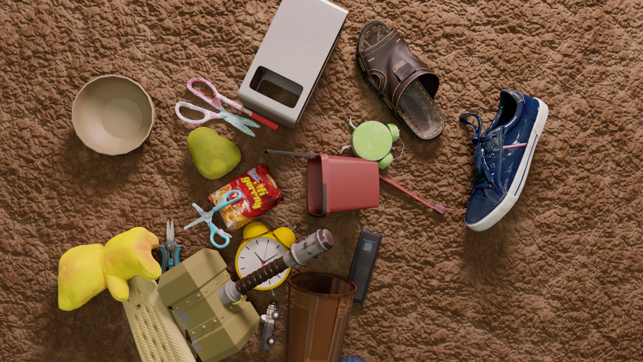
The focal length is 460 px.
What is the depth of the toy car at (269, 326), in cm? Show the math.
Opposite edges: (272, 301), (264, 350)
Real span across the view ≈ 9.8 cm
Apparent span = √((272 − 264)² + (350 − 301)²) = 50 px
Distance from the camera = focal length × real span ÷ apparent span = 460 × 9.8 ÷ 50 = 90.2 cm
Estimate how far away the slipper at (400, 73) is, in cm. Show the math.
Opposite edges: (360, 32), (444, 127)
Real span across the view ≈ 25.2 cm
Apparent span = √((444 − 360)² + (127 − 32)²) = 127 px
Distance from the camera = focal length × real span ÷ apparent span = 460 × 25.2 ÷ 127 = 91.3 cm
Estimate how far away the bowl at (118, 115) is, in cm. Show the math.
Opposite edges: (71, 114), (155, 114)
Real span across the view ≈ 16.2 cm
Apparent span = 155 − 71 = 84 px
Distance from the camera = focal length × real span ÷ apparent span = 460 × 16.2 ÷ 84 = 88.7 cm
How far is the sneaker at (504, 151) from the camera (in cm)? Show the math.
Opposite edges: (513, 90), (467, 226)
Real span across the view ≈ 28.5 cm
Apparent span = √((513 − 467)² + (226 − 90)²) = 144 px
Distance from the camera = focal length × real span ÷ apparent span = 460 × 28.5 ÷ 144 = 91.0 cm
